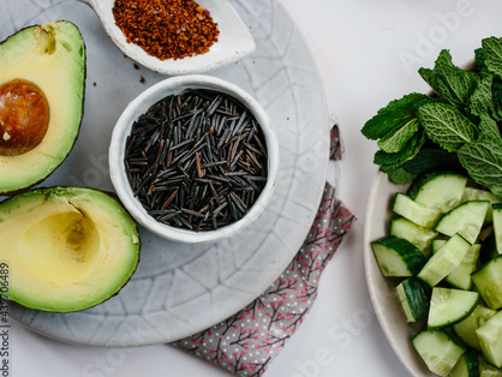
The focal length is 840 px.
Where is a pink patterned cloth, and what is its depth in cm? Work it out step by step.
Position in the image: (280, 298)
Edge pixels: (227, 370), (340, 139)
Span in pixels = √((340 − 227)² + (370 − 139)²) = 257 px
Real span ≈ 15.5 cm
Depth = focal length × real span ÷ span in pixels = 840 × 15.5 ÷ 257 = 50.7 cm
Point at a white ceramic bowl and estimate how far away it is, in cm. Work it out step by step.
Position in the image: (141, 109)
Edge pixels: (131, 102), (256, 219)
Span in pixels = √((256 − 131)² + (219 − 102)²) = 171 px
Real span ≈ 9.1 cm
Depth = focal length × real span ÷ span in pixels = 840 × 9.1 ÷ 171 = 44.7 cm
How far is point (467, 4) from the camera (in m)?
0.537
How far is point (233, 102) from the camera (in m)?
0.464
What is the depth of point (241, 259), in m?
0.481
